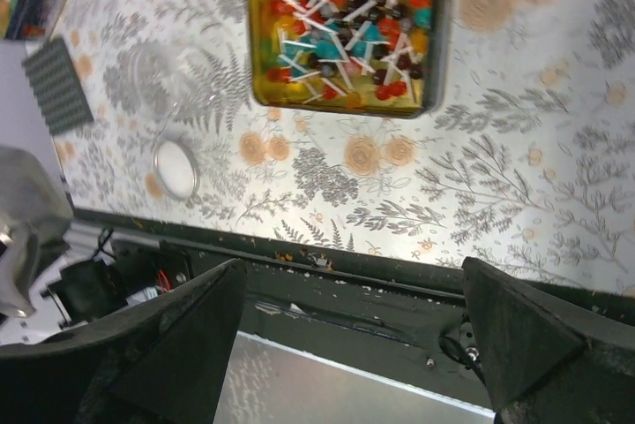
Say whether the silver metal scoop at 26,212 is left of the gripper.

Yes.

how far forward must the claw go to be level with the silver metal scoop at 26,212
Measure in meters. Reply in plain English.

About 0.100 metres, forward only.

